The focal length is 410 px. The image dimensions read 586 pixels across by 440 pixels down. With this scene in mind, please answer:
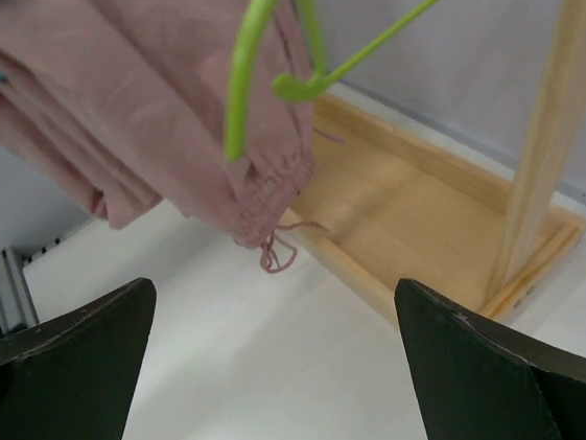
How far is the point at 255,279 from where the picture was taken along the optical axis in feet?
1.95

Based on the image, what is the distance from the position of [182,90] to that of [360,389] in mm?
372

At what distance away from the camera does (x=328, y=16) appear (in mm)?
802

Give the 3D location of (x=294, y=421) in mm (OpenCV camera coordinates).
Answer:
(1, 232, 461)

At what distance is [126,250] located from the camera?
69.4cm

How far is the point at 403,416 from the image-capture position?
0.44 m

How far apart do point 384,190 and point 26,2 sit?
499 mm

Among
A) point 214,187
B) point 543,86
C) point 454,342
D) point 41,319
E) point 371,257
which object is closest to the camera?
point 454,342

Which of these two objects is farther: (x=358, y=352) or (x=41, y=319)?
(x=41, y=319)

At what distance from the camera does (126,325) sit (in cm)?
12.0

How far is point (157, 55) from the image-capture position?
0.34 m

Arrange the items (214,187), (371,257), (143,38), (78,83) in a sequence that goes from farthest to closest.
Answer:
1. (371,257)
2. (214,187)
3. (143,38)
4. (78,83)

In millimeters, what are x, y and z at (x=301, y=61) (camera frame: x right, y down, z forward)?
(9, -169, 442)

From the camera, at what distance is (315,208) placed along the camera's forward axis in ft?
2.13

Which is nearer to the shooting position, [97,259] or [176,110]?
[176,110]

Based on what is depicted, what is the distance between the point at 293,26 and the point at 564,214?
38.6 centimetres

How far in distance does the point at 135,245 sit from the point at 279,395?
373 mm

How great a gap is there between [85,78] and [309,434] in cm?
41.1

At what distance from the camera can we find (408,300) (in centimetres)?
13.4

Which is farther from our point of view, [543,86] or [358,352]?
[358,352]

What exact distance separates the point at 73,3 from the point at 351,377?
448 millimetres

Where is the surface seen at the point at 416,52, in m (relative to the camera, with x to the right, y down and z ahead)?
(0.202, -0.274, 0.680)

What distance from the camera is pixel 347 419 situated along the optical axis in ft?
1.48
